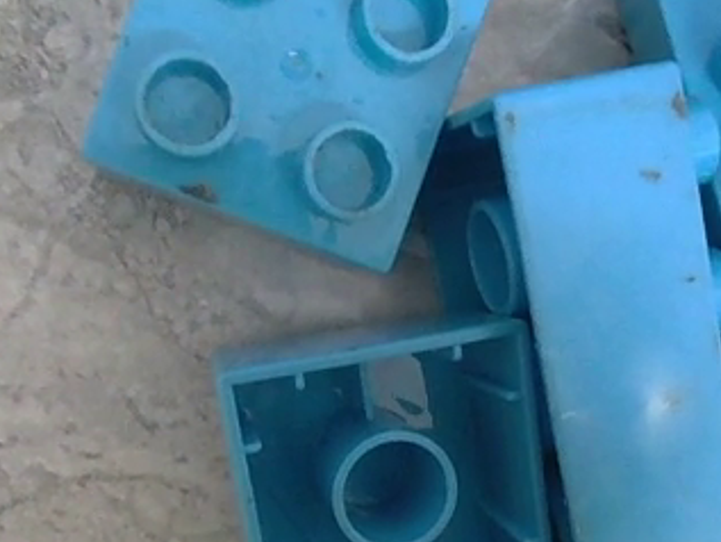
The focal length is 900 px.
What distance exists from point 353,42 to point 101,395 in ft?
0.161

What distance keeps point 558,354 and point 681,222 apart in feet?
0.057

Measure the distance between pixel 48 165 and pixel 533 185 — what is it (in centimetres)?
5.5

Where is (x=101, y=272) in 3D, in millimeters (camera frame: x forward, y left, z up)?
(105, 29, 0)

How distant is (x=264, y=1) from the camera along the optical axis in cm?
8.9

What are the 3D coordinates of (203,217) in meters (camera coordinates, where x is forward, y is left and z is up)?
(0.107, 0.018, 0.006)

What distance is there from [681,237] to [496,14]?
0.043 m

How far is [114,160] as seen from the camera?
0.287 ft

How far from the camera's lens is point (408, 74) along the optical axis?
0.300ft

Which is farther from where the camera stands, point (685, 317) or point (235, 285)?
point (235, 285)

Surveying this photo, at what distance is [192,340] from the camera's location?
0.107m

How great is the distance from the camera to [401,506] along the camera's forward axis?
93mm

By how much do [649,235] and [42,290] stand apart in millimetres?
66

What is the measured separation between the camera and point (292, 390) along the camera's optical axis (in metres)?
0.095

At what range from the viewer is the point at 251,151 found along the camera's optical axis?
8.9cm

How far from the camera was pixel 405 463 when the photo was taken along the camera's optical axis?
0.094 metres

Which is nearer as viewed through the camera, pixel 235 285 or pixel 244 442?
pixel 244 442

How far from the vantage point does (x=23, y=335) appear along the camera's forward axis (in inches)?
4.06

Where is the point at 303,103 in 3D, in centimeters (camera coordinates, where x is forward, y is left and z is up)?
(9.0, 0.5, 1.6)
